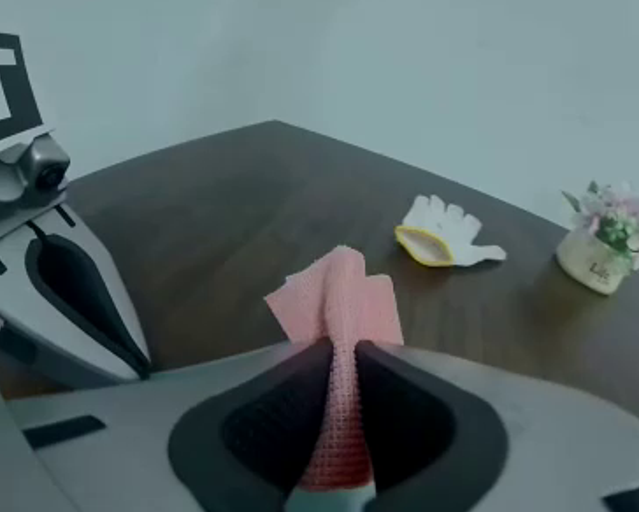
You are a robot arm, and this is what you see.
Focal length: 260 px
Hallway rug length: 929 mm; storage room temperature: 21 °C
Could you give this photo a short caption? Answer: Robot gripper holding a pink cloth
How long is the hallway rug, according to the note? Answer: 929 mm
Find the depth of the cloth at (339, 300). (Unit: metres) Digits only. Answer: 0.121
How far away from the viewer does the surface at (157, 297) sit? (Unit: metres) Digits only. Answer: 0.209
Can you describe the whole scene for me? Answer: A gripper with dark fingers holds a piece of pink textured fabric over a dark brown table. A white glove with a yellow edge lies on the table, and a pale pot of flowers stands off to the right. Another piece of robotic equipment is visible on the left, with a plain pale surface behind the table.
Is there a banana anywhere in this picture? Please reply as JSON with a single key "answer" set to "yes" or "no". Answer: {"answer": "no"}
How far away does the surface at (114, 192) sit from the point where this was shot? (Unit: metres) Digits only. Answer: 0.302
